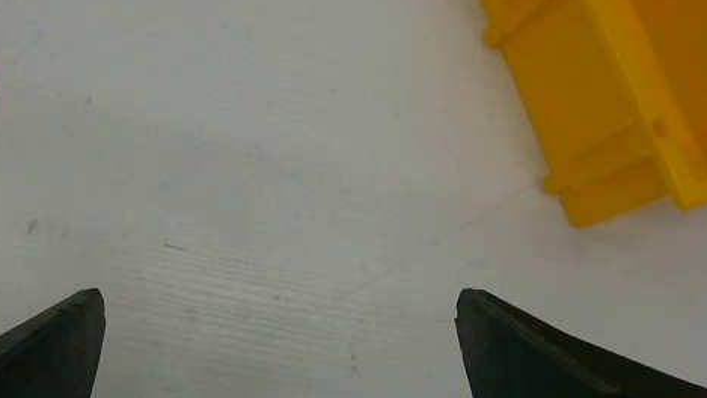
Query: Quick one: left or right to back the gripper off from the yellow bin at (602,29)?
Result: left
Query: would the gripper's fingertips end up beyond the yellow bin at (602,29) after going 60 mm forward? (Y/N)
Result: N
